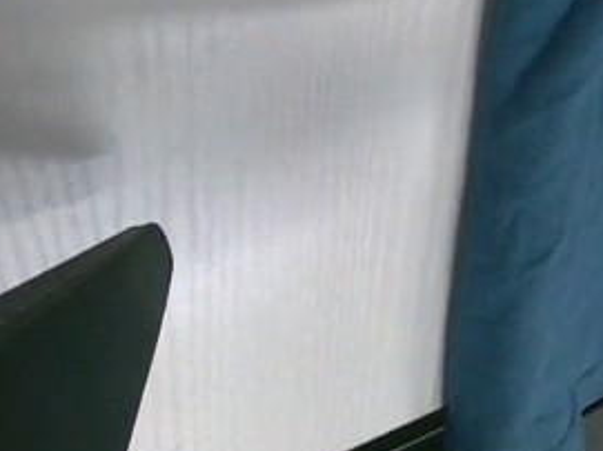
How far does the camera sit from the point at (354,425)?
It's 252 mm away.
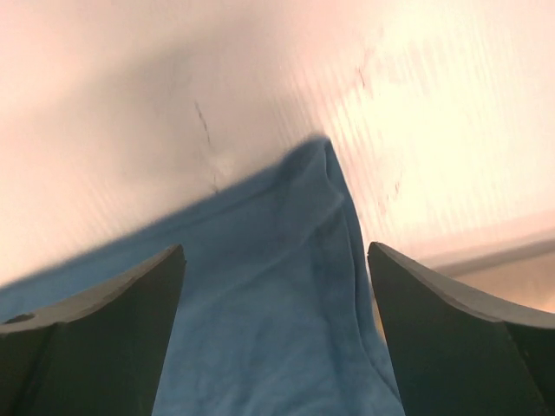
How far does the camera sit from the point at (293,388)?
It's 245 mm away.
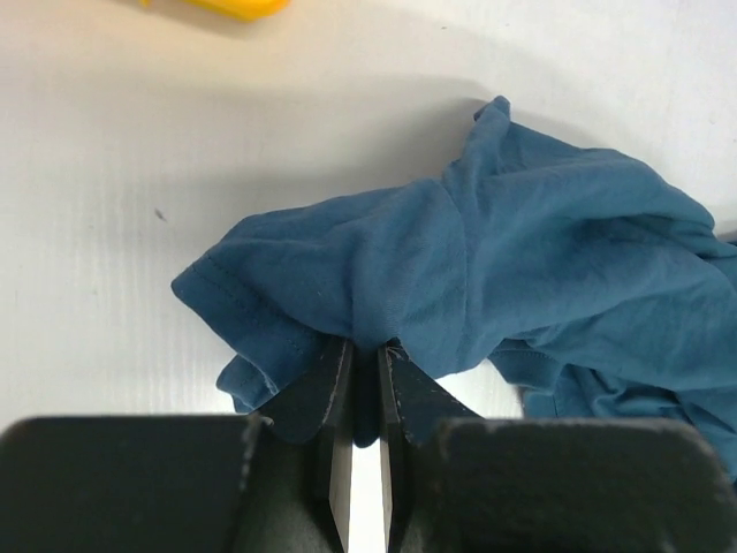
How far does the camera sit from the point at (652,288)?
It's 230 mm away.
